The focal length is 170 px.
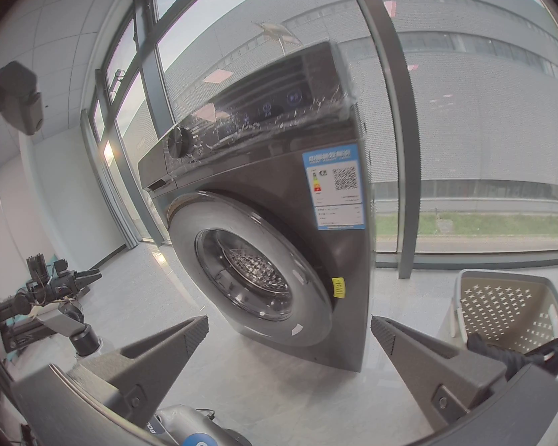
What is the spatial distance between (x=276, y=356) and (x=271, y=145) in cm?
75.3

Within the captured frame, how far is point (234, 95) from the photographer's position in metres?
0.20

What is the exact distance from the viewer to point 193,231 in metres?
0.39

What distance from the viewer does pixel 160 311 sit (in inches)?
40.14

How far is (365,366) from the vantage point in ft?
1.51

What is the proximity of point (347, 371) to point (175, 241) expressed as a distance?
710 mm

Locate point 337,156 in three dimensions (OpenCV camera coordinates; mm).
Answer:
(66, -76, 186)

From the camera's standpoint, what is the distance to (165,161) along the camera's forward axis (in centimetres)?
33.2

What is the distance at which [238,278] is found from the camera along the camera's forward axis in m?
0.56

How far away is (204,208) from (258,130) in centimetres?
17.8

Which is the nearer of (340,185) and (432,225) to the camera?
(340,185)

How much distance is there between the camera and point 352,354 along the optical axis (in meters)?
0.39

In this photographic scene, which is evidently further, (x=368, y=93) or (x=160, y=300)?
(x=160, y=300)

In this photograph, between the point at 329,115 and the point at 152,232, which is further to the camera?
the point at 152,232

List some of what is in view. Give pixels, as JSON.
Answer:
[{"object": "basket", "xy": [508, 304]}]

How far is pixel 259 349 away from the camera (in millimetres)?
647

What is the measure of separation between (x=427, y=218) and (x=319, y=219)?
2.681ft

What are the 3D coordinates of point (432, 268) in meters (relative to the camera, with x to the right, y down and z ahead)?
(0.813, 0.234, 0.706)
